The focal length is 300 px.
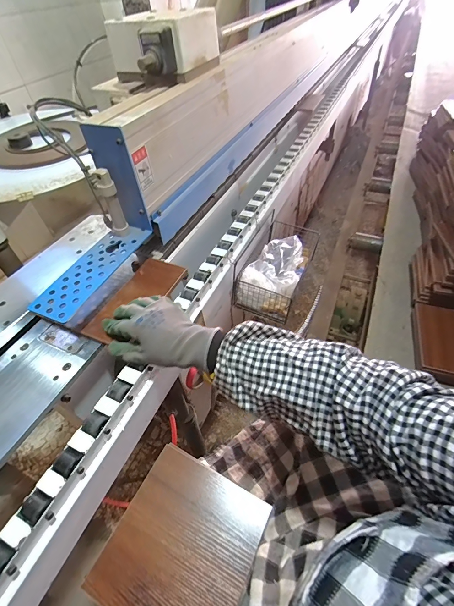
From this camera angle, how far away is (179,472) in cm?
46.4

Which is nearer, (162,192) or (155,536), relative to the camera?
(155,536)

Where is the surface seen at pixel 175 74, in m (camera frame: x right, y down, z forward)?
(-0.096, -0.428, 0.565)

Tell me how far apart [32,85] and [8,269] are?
1819mm

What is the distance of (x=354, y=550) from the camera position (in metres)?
0.251

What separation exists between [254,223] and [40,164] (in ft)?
2.682

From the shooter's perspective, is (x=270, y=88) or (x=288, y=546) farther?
(x=270, y=88)

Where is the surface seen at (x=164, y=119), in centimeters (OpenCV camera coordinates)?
(-10.8, -31.4, 51.8)

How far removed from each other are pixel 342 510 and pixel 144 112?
26.93 inches

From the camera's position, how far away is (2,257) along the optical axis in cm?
92.9

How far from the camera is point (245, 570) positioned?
1.282ft

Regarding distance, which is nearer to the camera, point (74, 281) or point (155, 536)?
point (155, 536)

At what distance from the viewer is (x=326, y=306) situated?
907mm

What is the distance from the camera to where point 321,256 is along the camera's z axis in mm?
2121

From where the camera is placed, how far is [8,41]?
1.847m

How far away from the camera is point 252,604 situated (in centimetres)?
37.6

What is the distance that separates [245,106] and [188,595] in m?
0.978

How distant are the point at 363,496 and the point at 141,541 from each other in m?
0.334

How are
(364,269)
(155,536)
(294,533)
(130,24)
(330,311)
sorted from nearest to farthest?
1. (155,536)
2. (294,533)
3. (130,24)
4. (330,311)
5. (364,269)

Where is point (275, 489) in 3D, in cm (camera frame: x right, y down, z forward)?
(8.2, 31.4, 50.8)

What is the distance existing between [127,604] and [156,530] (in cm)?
7.7

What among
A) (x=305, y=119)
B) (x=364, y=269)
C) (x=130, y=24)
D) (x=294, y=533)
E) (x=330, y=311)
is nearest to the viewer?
(x=294, y=533)

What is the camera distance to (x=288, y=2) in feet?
3.773
